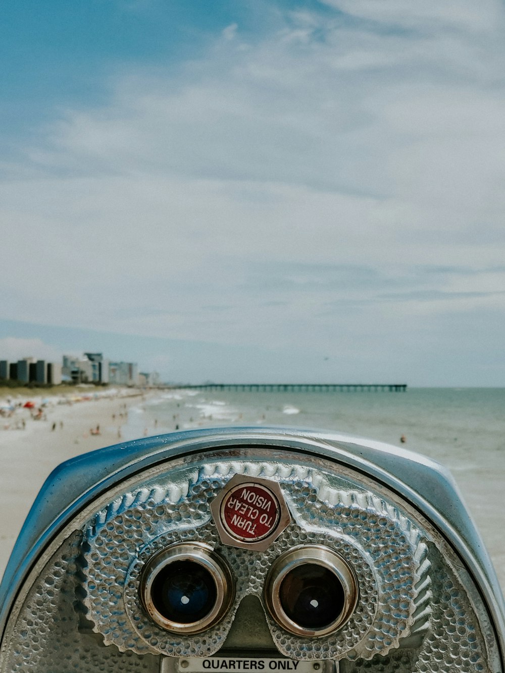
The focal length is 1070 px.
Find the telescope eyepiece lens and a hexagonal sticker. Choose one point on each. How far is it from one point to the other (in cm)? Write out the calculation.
Telescope eyepiece lens: pixel (187, 587), depth ~ 55.9 cm
Hexagonal sticker: pixel (250, 512), depth ~ 55.1 cm
Difference in the image plane ~ 5.2 cm
Depth difference = 55.9 - 55.1 = 0.8 cm
Distance = sqrt(difference in the image plane**2 + depth difference**2) = sqrt(5.2**2 + 0.8**2) = 5.3 cm
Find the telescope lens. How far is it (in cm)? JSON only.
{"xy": [310, 591], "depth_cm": 55.6}
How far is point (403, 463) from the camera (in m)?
0.581
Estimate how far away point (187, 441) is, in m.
0.583
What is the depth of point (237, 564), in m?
0.557
